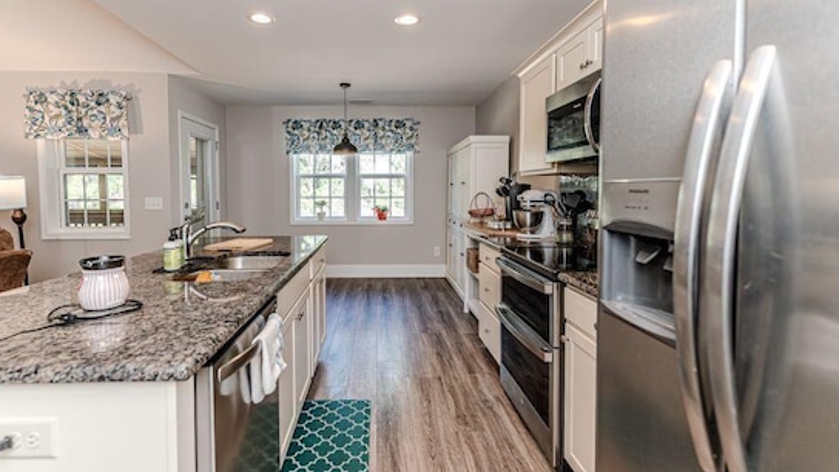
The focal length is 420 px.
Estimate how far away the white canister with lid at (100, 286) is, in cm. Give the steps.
Edges: (103, 255), (103, 310)
Real size ≈ 16.1 cm
Size in pixels = 310 - 255 = 55 px
Depth = focal length · real size / size in pixels = 420 · 16.1 / 55 = 122.9 cm
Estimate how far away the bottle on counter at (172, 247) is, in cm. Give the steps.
Edges: (173, 228), (173, 271)
Real size ≈ 20.1 cm
Size in pixels = 271 - 228 = 43 px
Depth = focal length · real size / size in pixels = 420 · 20.1 / 43 = 196.3 cm
